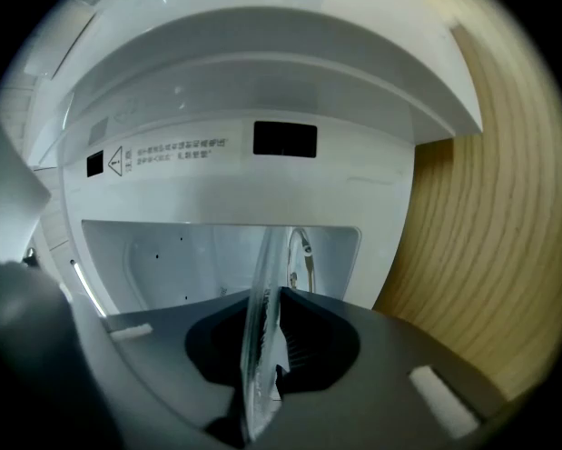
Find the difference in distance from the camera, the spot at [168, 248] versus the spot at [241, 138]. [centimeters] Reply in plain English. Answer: From the camera, the spot at [168, 248] is more distant than the spot at [241, 138] by 13.8 centimetres.
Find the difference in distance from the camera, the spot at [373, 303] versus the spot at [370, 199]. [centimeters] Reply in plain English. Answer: From the camera, the spot at [373, 303] is more distant than the spot at [370, 199] by 2.1 centimetres.
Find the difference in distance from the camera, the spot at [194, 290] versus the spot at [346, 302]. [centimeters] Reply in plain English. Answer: From the camera, the spot at [194, 290] is more distant than the spot at [346, 302] by 16.3 centimetres.
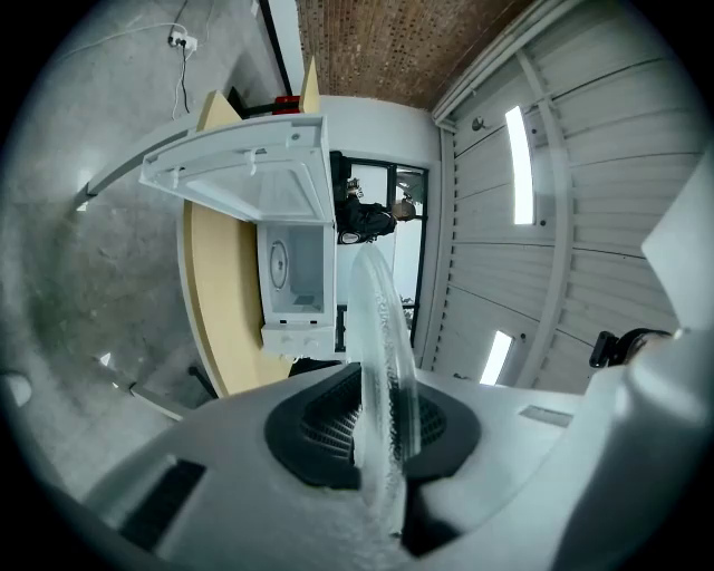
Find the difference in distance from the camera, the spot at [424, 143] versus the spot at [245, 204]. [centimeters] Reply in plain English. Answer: From the camera, the spot at [424, 143] is more distant than the spot at [245, 204] by 174.7 centimetres.
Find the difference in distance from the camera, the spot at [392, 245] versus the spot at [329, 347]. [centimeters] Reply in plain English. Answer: From the camera, the spot at [392, 245] is more distant than the spot at [329, 347] by 198.6 centimetres.
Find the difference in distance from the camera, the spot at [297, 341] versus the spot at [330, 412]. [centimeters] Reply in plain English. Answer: From the camera, the spot at [297, 341] is more distant than the spot at [330, 412] by 42.6 centimetres.
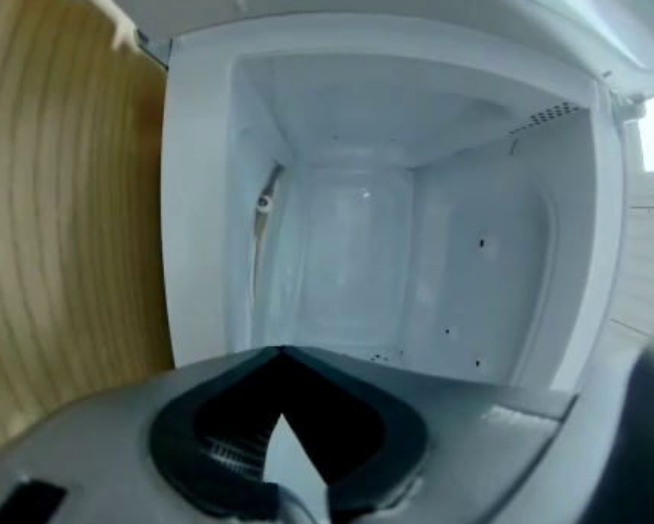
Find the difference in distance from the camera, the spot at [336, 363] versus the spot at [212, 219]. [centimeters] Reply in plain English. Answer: From the camera, the spot at [336, 363] is more distant than the spot at [212, 219] by 2.1 centimetres.
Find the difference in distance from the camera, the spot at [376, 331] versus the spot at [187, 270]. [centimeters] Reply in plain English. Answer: From the camera, the spot at [376, 331] is more distant than the spot at [187, 270] by 23.5 centimetres.
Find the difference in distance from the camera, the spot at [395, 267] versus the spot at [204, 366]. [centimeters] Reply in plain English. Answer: From the camera, the spot at [395, 267] is more distant than the spot at [204, 366] by 21.8 centimetres.
